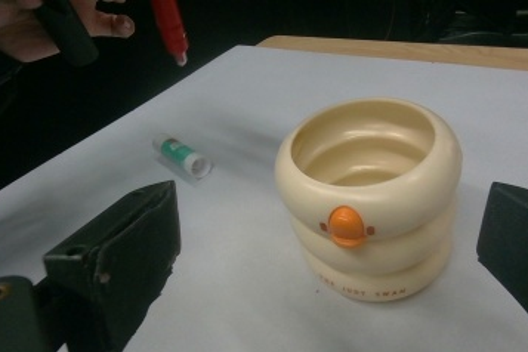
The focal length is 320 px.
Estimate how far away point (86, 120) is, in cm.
57.6
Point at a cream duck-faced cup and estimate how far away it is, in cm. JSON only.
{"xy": [369, 170], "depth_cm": 22.9}
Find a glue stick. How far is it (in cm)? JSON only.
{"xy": [176, 151], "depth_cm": 35.9}
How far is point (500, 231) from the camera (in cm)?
7.7
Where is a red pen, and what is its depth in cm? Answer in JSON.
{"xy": [167, 18], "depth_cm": 16.7}
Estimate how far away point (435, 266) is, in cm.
19.2
